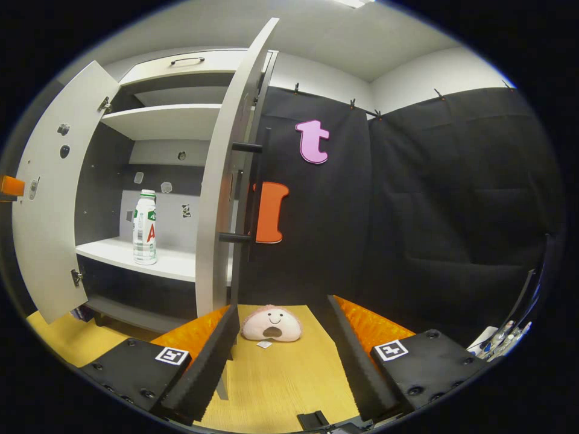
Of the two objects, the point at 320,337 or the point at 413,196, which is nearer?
the point at 320,337

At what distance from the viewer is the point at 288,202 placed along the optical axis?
3.096ft

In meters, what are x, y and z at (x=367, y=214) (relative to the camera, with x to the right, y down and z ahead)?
(0.452, -0.020, 1.063)

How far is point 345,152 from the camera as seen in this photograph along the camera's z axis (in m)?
1.047

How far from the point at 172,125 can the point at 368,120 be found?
1243 millimetres

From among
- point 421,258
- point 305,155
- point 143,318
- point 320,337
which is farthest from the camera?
point 305,155

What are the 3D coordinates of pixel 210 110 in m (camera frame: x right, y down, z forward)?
(-0.216, -0.342, 0.432)

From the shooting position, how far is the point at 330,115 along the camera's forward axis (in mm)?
1057

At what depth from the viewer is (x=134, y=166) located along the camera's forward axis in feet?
1.915

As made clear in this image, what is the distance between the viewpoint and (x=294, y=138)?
97.4 cm

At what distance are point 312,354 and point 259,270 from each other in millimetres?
520

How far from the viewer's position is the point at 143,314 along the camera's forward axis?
0.405m

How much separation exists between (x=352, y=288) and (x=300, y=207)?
0.628 m

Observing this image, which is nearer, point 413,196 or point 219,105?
point 219,105

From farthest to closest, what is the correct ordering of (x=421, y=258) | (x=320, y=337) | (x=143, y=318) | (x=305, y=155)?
1. (x=305, y=155)
2. (x=421, y=258)
3. (x=320, y=337)
4. (x=143, y=318)

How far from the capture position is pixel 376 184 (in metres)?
1.064

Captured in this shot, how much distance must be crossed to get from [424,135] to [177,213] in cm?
127.4

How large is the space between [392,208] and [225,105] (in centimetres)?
103.3

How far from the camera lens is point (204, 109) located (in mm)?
422

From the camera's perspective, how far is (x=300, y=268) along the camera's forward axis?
3.140 feet

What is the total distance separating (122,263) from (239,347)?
1.652 feet

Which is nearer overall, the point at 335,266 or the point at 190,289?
the point at 190,289

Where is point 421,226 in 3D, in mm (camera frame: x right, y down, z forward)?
(659, 47, 802)
